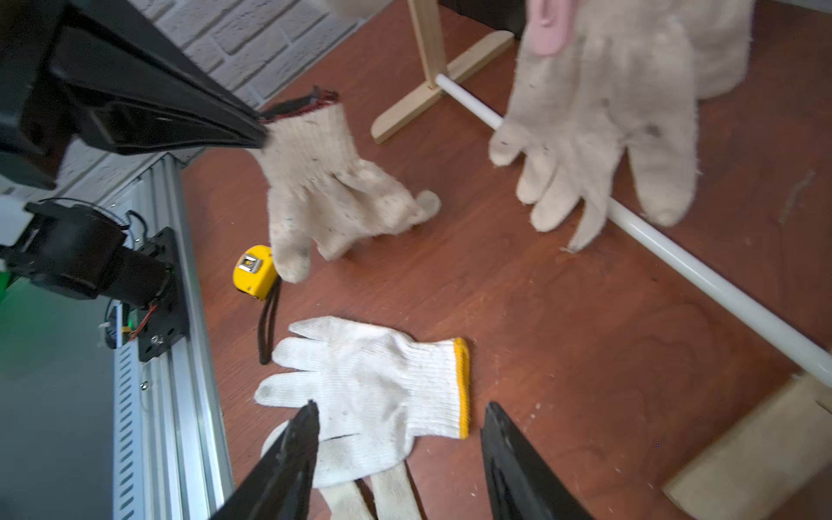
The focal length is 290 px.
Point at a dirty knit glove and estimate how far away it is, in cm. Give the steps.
Position in the image: (336, 201)
Edge pixels: (299, 114), (360, 239)
Size in the image = sqrt((360 - 299)**2 + (239 - 114)**2) = 139 px
True size ~ 11.3 cm
Depth = focal length * true size / size in the image = 290 * 11.3 / 139 = 23.6 cm
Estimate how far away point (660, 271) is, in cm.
22.9
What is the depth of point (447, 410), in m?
0.232
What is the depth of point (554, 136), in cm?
22.6
